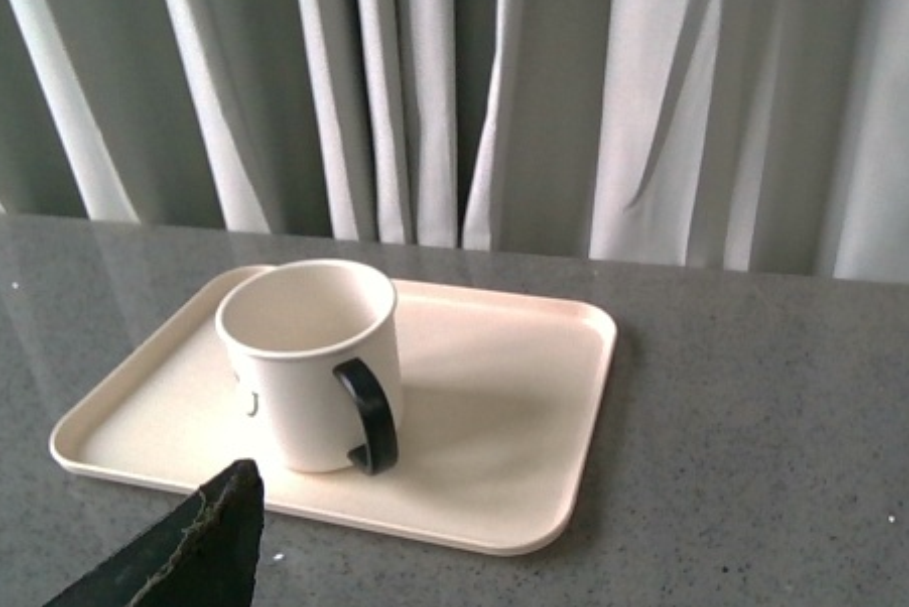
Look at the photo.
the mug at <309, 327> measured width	0.081 metres
